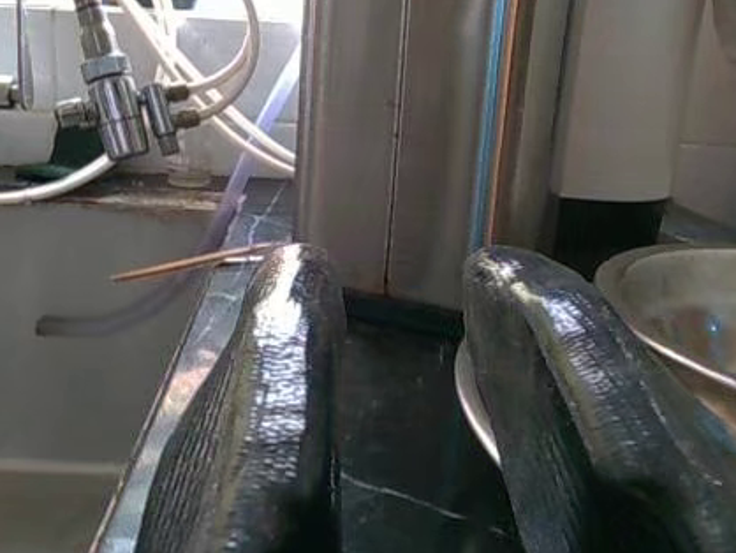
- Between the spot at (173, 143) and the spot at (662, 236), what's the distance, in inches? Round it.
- 12 inches
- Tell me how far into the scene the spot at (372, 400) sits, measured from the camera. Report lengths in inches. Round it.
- 9 inches
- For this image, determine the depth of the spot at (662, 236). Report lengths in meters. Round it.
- 0.46 meters
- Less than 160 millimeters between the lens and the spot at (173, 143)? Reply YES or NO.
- NO
